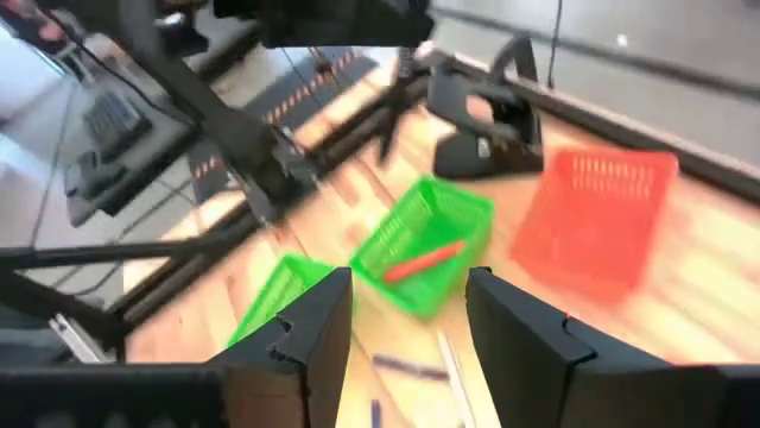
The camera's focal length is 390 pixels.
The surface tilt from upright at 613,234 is 87°.
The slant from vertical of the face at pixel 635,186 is 12°.
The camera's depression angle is 46°.
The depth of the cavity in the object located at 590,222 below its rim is 5.4 cm.
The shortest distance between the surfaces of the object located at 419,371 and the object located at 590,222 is 12.8 cm.
